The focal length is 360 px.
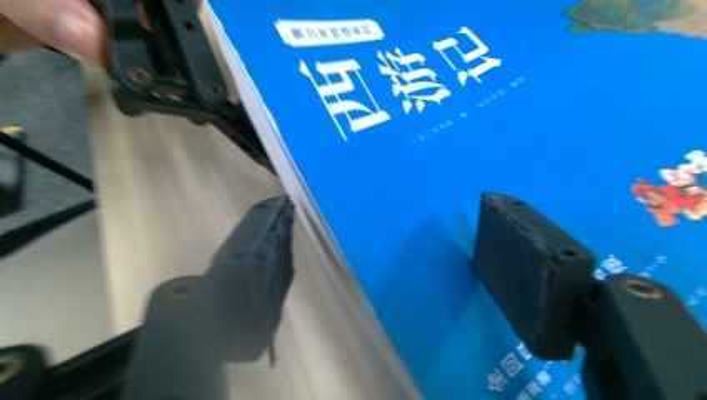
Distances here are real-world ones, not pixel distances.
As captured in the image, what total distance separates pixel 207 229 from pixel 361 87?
0.09 meters

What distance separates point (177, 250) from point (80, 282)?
0.424 feet

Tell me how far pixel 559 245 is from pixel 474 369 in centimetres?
3.7

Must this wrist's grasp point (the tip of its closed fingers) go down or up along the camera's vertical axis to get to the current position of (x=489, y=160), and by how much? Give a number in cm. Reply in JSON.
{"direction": "up", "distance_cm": 1.8}

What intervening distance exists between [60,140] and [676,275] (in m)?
1.40

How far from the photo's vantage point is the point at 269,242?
0.08m

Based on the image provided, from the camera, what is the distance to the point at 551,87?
13.4 centimetres

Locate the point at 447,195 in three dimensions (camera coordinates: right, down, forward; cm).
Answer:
(2.6, -0.1, 10.1)

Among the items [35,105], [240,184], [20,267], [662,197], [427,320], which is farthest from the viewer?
[35,105]

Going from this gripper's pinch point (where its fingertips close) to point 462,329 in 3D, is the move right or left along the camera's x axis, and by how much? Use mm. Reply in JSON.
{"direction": "right", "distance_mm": 18}

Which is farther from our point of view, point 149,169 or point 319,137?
point 149,169

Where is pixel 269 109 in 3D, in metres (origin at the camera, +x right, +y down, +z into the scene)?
(-0.028, -0.030, 0.120)

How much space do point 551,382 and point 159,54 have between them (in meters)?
0.15

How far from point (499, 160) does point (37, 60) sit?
171.0cm

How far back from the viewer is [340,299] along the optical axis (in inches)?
5.71

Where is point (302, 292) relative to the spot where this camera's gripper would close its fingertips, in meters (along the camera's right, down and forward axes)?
(-0.029, 0.031, 0.035)

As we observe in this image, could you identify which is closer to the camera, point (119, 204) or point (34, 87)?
point (119, 204)

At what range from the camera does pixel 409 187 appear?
0.10 m

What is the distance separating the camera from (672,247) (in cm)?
9.9

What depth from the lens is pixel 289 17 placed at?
13.5 centimetres

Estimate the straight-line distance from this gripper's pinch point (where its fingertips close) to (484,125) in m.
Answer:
0.05

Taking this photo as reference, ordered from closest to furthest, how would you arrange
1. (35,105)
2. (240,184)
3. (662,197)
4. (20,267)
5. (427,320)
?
1. (427,320)
2. (662,197)
3. (240,184)
4. (20,267)
5. (35,105)

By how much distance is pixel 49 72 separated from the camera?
123.7 cm

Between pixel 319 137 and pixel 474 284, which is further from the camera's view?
pixel 319 137

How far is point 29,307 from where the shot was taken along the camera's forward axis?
22.6 cm

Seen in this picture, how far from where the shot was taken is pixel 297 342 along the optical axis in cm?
13.8

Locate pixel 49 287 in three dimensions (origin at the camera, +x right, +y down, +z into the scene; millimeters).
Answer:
(-197, 57, 233)
